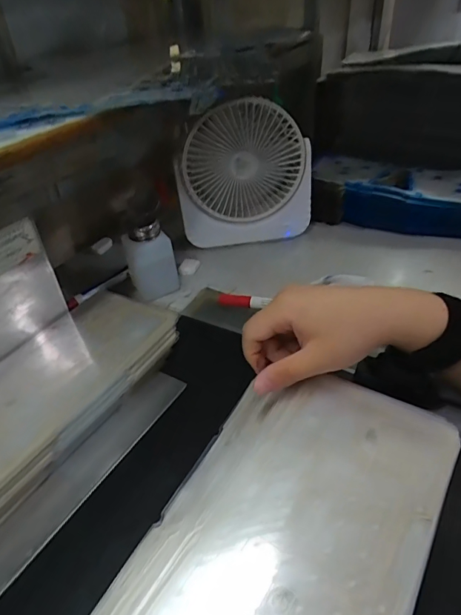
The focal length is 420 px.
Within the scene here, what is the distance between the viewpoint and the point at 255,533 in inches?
10.58

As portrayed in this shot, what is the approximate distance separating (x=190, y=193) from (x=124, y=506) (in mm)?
417

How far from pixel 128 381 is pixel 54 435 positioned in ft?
0.259

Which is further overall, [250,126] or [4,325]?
[250,126]

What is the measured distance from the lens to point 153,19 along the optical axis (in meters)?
0.701

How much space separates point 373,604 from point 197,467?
0.162 meters

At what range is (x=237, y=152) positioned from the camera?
1.827ft

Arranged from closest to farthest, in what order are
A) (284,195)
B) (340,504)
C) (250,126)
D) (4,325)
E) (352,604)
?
1. (352,604)
2. (340,504)
3. (4,325)
4. (250,126)
5. (284,195)

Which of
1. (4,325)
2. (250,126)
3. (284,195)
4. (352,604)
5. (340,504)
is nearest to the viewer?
(352,604)

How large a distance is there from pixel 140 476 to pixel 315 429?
283 mm

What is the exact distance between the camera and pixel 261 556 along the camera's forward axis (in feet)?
0.843

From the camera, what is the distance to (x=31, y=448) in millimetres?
345

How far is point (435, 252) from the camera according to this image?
1.999 ft

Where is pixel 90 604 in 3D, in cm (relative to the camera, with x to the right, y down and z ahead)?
(-14.5, 30.8, 43.3)

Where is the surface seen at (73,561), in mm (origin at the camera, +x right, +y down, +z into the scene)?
(-168, 271, 446)

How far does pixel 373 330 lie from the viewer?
1.062 feet

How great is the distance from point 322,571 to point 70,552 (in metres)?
0.322

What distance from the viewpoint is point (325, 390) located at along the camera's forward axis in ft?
1.151

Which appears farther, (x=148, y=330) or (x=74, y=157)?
(x=148, y=330)

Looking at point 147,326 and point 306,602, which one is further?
point 147,326

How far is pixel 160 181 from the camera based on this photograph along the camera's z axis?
2.402ft

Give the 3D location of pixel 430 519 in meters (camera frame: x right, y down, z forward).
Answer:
(0.127, 0.136, 0.266)

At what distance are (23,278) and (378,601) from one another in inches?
15.76
